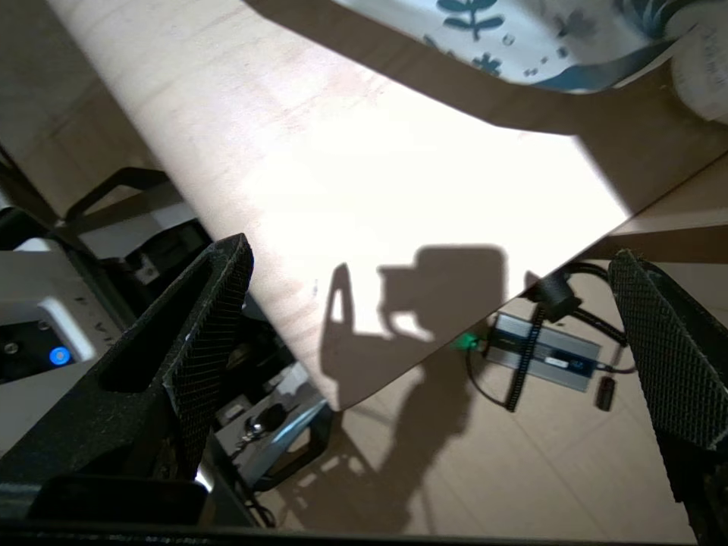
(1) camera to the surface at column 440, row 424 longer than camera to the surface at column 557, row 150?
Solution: yes
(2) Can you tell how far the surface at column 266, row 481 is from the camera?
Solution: 86.2 centimeters
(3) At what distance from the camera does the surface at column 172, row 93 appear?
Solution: 29.2 centimeters
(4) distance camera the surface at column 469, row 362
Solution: 101.9 centimeters
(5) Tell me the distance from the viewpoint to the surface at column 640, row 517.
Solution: 99.1 centimeters
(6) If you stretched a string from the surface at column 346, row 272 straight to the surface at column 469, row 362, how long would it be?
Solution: 79.3 centimeters
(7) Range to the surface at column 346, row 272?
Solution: 28.5 centimeters
